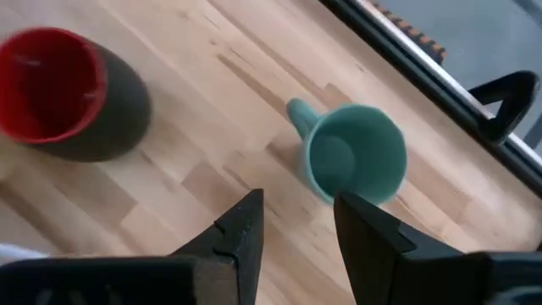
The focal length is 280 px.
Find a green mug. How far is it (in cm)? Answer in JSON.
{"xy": [354, 148], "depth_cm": 30.7}
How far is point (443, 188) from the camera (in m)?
0.33
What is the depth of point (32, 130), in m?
0.22
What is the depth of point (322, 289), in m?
0.31
